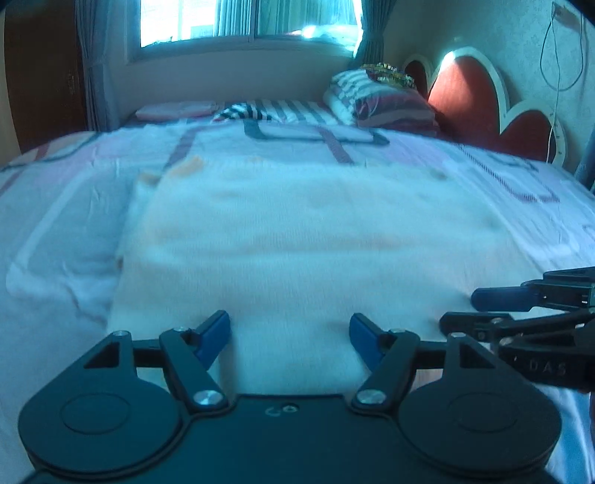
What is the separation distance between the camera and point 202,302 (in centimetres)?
16.8

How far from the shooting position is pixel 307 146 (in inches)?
15.53

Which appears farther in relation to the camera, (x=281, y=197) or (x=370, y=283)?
(x=281, y=197)

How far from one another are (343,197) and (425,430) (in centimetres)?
24.0

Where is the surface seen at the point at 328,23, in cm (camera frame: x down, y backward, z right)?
(-171.7, -154.3, 28.0)

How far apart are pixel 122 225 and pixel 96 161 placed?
0.206 metres

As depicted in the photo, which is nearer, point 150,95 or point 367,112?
point 367,112

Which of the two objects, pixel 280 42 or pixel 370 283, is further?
pixel 280 42

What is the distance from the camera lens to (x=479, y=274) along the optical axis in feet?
0.685

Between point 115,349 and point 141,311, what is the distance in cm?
8.2

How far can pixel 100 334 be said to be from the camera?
0.141 metres

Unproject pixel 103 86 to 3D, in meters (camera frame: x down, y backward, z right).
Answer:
(-1.103, -1.271, -1.250)

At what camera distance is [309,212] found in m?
0.244

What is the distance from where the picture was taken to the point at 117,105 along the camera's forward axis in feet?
4.788

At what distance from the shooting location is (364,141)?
1.439 ft

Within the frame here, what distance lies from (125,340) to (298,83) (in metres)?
2.032

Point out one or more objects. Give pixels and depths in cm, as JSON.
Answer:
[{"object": "red headboard", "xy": [464, 100], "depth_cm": 116.7}, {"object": "cream knit garment", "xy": [308, 238], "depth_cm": 22.1}, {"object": "patterned bedsheet", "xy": [55, 223], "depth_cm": 21.8}]

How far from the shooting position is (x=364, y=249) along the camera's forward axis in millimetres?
219
